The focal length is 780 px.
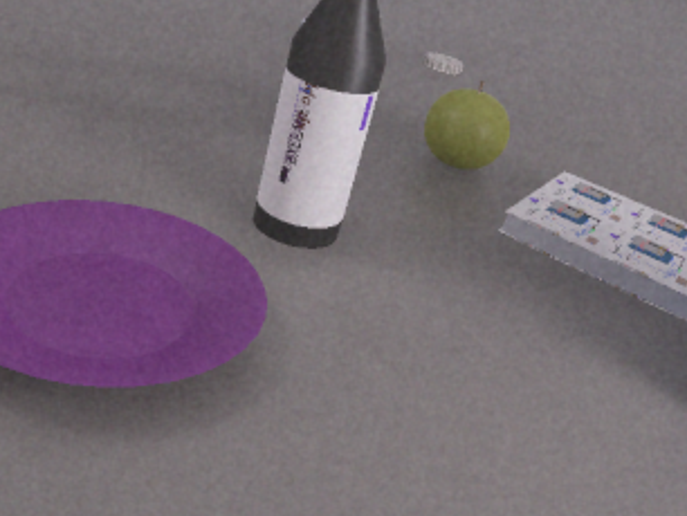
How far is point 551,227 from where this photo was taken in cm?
56.4

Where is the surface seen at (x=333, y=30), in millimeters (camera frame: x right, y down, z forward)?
(-6, -125, 424)

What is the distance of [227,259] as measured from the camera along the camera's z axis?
418 mm

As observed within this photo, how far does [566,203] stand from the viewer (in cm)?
61.5

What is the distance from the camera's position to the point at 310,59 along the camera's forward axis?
42.9 centimetres

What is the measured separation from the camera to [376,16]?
432mm

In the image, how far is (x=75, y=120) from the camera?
565mm

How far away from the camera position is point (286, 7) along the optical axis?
3.511 ft

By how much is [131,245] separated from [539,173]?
42.1 cm

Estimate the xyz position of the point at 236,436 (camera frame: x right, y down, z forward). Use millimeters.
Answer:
(-45, 74, 327)

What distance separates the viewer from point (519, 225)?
1.866ft
